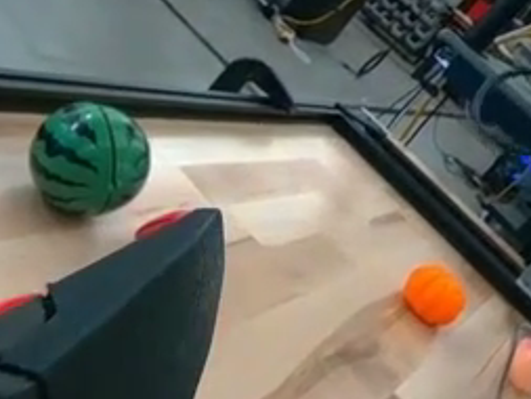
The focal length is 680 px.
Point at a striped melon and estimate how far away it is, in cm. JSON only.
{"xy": [91, 158], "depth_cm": 34.2}
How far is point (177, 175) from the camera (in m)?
0.411
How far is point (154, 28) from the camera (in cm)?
264.7
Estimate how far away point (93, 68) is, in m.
2.150
